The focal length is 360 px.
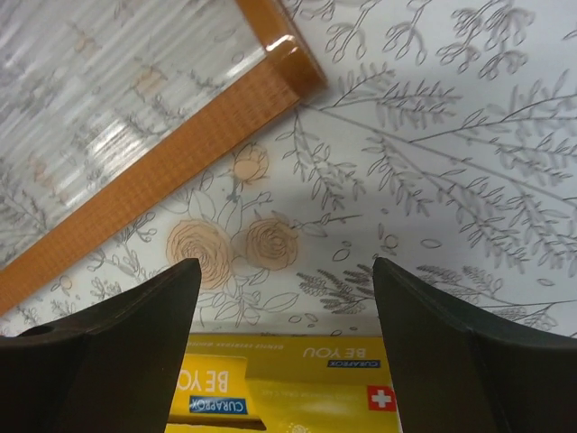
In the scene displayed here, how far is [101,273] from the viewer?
207 millimetres

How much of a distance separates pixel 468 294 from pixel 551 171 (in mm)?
59

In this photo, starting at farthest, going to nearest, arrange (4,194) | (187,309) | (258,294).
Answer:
(4,194)
(258,294)
(187,309)

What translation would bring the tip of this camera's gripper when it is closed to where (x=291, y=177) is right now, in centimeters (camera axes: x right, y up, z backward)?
(0.3, 3.9, -1.4)

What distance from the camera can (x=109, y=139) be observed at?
184 mm

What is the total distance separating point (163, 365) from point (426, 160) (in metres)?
0.12

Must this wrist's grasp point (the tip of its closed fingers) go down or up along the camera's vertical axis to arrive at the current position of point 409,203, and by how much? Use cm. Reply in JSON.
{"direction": "up", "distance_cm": 2.6}

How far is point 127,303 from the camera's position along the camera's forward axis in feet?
0.31

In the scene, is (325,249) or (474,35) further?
(325,249)

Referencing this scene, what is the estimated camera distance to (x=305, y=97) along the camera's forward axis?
13.1cm

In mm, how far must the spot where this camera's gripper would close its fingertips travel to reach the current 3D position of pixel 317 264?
26

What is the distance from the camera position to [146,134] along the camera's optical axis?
178 millimetres

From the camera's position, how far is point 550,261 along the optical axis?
142 millimetres

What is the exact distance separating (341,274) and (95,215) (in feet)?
0.40

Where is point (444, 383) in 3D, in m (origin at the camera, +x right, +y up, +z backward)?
(0.036, -0.038, -0.082)

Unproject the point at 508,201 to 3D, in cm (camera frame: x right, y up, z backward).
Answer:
(8.9, 0.8, -14.2)

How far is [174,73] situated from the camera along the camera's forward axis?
0.548 ft

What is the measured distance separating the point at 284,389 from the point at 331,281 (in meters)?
0.05

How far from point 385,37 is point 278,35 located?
50 millimetres

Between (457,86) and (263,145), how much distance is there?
8.4cm

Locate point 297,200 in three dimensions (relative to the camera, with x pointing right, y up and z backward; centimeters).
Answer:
(0.4, 0.9, -16.5)

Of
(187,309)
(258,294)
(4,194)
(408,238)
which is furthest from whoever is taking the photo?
(4,194)

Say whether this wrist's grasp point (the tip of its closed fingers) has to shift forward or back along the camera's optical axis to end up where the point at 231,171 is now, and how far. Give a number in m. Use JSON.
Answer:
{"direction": "forward", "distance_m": 0.022}

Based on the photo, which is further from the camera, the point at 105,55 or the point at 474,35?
the point at 105,55

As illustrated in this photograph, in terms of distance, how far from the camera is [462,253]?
0.495 ft

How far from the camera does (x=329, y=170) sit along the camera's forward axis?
0.520ft
